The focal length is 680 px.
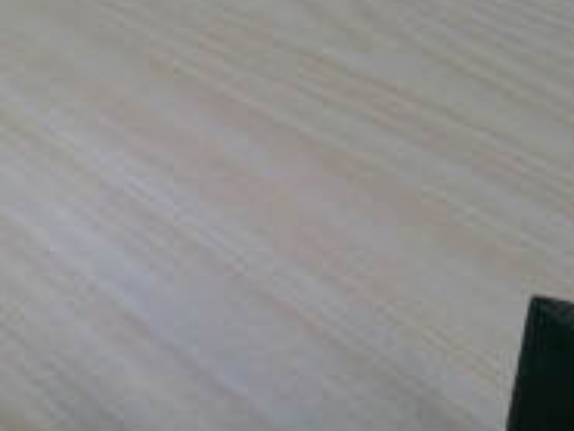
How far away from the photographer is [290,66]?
0.231 meters

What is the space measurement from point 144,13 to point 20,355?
0.140 m

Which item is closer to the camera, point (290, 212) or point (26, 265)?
point (26, 265)

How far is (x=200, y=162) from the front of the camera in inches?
7.74

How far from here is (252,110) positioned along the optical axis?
0.703ft

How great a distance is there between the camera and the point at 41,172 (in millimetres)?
186

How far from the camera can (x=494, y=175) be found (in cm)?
20.8

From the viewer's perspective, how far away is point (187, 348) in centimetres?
15.6

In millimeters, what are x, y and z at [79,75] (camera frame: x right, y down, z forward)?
(-68, -45, 216)

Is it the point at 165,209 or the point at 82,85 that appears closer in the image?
the point at 165,209

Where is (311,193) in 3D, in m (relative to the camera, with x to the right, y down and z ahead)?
(0.006, -0.006, 0.194)

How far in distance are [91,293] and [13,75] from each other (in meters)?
0.091

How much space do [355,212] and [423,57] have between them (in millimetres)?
78

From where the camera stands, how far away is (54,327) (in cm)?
15.5

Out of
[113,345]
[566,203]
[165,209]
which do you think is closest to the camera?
[113,345]

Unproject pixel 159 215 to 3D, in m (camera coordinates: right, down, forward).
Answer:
(-0.035, 0.000, 0.182)

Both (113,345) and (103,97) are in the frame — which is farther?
(103,97)

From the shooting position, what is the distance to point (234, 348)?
0.158m

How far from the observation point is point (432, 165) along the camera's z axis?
0.208 m

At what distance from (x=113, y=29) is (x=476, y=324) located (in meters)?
0.153

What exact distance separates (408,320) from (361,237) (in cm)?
2.8

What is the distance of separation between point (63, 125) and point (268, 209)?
0.224 feet

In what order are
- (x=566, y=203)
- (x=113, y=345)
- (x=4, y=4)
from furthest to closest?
(x=4, y=4)
(x=566, y=203)
(x=113, y=345)
